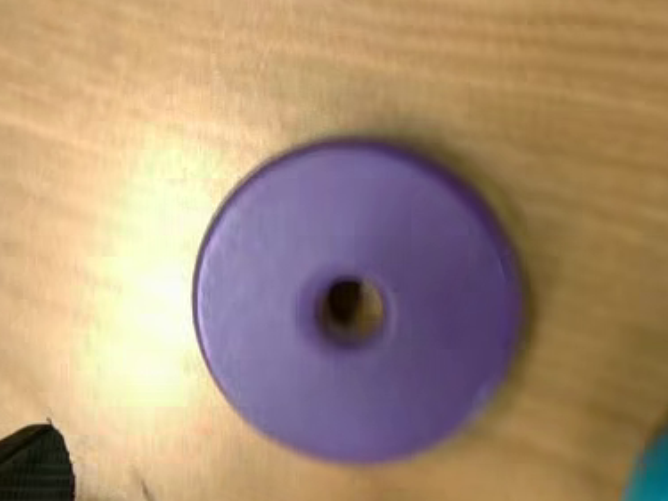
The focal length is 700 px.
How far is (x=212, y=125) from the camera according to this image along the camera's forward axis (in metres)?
0.177

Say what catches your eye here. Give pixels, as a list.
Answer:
- purple ring [269, 357]

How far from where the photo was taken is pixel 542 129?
16.0 centimetres

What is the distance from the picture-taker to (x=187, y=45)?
0.175m

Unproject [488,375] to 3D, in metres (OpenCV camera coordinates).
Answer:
(0.035, 0.028, 0.153)

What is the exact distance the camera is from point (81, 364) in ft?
0.640

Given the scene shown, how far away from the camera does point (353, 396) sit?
0.159 metres

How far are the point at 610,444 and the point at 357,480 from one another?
65 millimetres

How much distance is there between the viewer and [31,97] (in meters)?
0.186

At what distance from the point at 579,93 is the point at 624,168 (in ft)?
0.068

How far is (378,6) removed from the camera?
0.536 feet

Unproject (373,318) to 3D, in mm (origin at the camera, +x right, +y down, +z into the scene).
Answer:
(10, 17, 173)

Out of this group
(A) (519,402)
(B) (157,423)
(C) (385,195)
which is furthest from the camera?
(B) (157,423)

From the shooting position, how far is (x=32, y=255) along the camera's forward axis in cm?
19.3

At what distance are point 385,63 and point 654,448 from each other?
11.3cm

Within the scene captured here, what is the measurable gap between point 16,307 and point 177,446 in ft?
0.189

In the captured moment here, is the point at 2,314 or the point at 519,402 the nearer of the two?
the point at 519,402

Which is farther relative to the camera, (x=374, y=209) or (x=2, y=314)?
(x=2, y=314)
